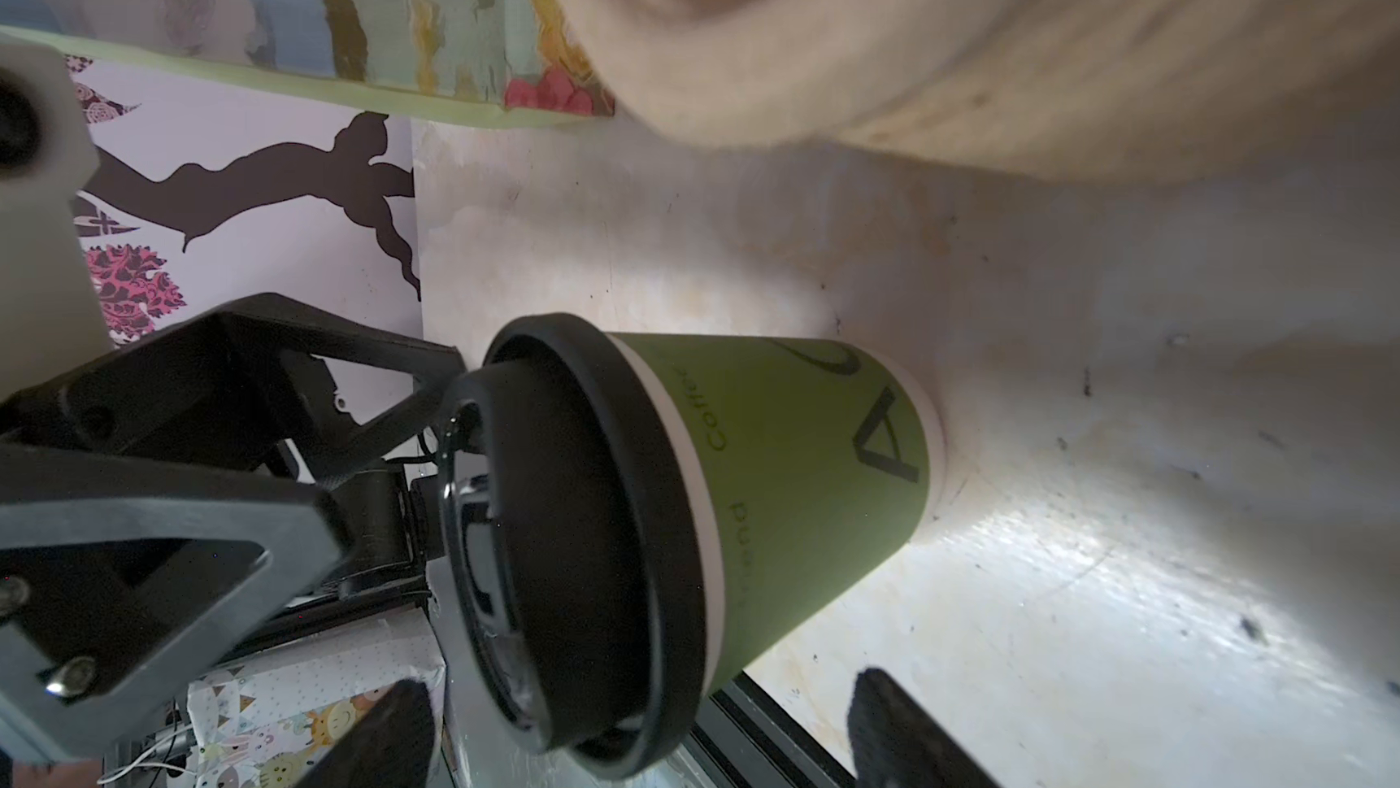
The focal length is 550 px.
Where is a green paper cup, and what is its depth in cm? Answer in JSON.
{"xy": [684, 484], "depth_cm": 9.0}
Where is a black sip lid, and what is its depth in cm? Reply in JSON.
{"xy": [571, 545], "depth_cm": 8.5}
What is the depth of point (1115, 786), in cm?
12.9
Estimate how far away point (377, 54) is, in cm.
20.6
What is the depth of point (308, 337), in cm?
17.3
